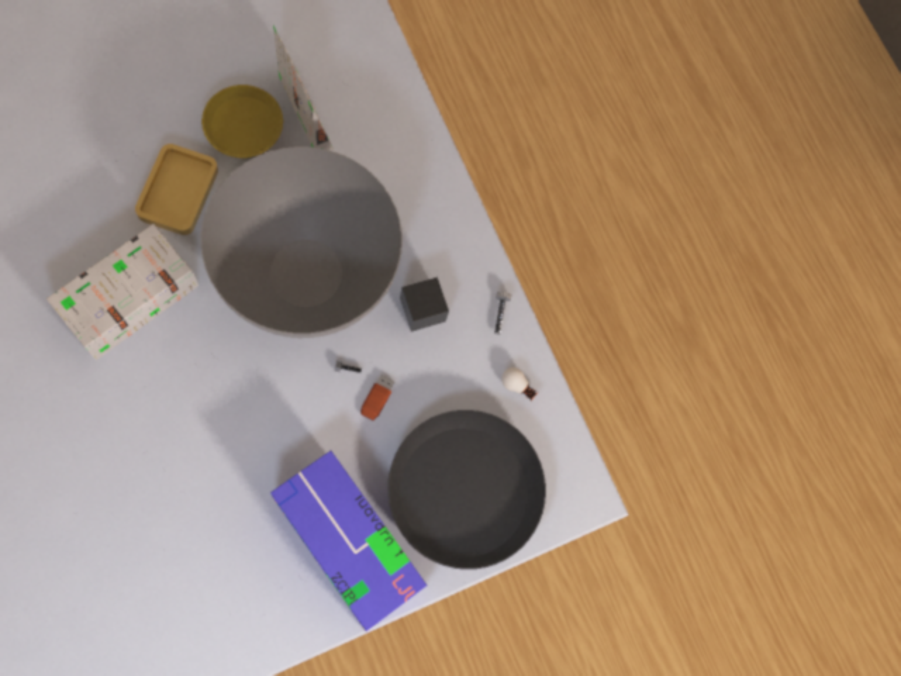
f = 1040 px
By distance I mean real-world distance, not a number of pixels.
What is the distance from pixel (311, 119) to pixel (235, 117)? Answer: 10.1 cm.
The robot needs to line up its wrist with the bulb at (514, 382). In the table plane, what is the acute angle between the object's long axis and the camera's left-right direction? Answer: 39 degrees.
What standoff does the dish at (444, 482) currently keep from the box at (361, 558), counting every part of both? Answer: 0.9 cm.
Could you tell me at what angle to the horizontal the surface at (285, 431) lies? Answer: 0 degrees.
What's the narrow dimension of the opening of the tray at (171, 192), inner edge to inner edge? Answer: 4.4 cm.
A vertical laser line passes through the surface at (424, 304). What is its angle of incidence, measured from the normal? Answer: 0 degrees.
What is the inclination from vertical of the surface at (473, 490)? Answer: 90 degrees.
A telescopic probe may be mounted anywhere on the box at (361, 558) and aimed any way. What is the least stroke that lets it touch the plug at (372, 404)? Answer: 4.7 cm.
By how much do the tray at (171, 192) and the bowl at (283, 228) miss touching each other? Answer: 5.0 cm.
